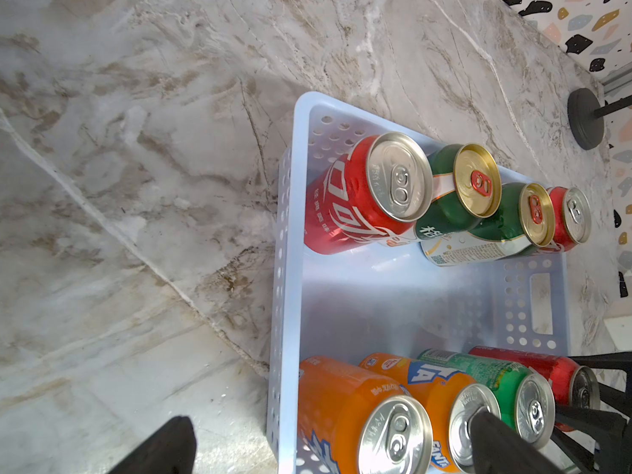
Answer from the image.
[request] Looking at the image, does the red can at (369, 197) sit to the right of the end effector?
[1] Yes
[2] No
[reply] [1]
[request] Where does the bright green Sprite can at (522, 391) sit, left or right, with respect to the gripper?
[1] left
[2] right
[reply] [2]
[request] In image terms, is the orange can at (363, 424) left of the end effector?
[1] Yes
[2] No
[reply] [2]
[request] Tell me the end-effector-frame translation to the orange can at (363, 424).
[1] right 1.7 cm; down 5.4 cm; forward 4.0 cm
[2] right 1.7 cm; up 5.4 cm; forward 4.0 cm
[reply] [1]
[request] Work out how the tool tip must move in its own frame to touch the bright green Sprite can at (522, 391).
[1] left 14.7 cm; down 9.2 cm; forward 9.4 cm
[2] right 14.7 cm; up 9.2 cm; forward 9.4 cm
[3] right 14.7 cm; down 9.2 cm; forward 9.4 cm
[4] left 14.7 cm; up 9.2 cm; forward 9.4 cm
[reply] [3]
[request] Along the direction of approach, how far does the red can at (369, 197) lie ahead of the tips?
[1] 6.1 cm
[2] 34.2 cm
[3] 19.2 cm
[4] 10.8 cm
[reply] [4]
